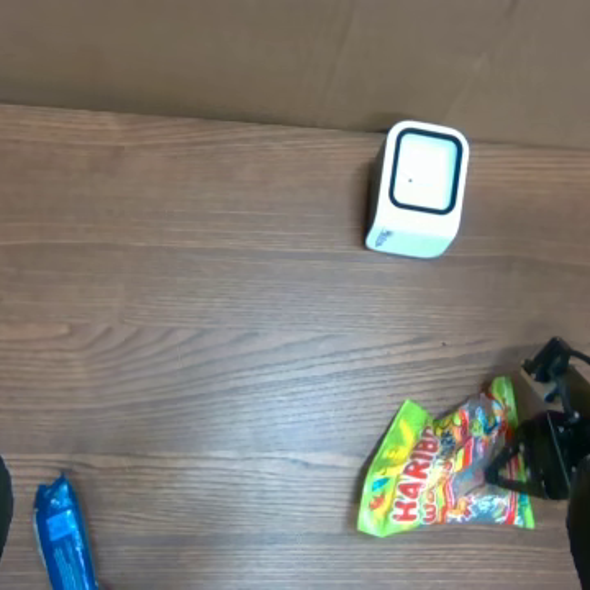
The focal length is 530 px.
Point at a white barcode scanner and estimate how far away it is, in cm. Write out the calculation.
Location: (425, 153)
Opposite edges: (408, 254), (426, 123)
Size in the image = sqrt((426 - 408)^2 + (254 - 123)^2) = 132 px
True size ≈ 13.8 cm
Distance from the camera = focal length * true size / size in the image = 530 * 13.8 / 132 = 55.4 cm
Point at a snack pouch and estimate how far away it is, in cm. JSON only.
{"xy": [425, 489], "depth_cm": 49.6}
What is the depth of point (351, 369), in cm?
55.1
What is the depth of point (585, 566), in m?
0.081
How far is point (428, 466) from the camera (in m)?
0.505
